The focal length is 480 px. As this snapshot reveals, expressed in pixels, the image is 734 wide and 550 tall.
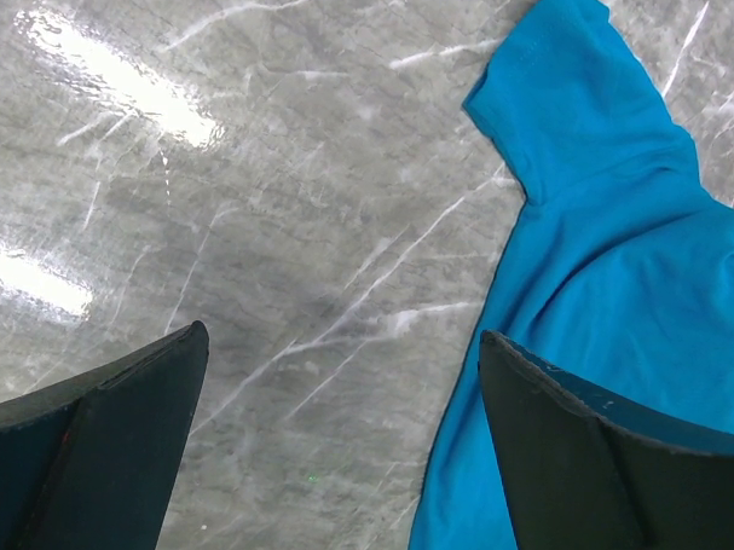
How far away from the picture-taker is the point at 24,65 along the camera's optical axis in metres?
0.18

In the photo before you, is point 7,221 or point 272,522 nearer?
point 7,221

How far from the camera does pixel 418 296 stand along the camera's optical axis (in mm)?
261

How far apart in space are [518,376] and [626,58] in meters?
0.23

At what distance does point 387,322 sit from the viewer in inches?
10.10

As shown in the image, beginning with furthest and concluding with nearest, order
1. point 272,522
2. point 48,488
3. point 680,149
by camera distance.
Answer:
point 680,149 > point 272,522 > point 48,488

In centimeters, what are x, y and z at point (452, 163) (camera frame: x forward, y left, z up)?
(25.4, -4.6, 5.9)

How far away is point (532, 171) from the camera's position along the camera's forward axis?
0.873 ft

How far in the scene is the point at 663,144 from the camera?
0.29 m

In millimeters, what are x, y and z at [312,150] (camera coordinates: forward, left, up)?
(224, 26, 59)

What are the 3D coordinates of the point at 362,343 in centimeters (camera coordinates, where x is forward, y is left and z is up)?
(25.3, 0.3, -3.7)

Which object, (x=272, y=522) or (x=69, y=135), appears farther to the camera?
(x=272, y=522)

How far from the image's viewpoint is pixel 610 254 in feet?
0.90

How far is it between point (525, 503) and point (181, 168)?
18.0 centimetres

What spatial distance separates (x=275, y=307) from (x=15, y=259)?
0.11 metres

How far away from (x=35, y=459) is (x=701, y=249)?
30.0 cm

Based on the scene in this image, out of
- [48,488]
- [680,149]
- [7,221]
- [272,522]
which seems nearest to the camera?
[48,488]

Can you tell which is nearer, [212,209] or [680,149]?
[212,209]

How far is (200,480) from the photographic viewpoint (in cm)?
23.2

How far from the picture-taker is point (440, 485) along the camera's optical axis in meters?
0.28

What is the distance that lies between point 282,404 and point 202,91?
153 millimetres

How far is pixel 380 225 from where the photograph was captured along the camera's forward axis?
0.24 meters

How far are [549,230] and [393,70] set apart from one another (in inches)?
4.98
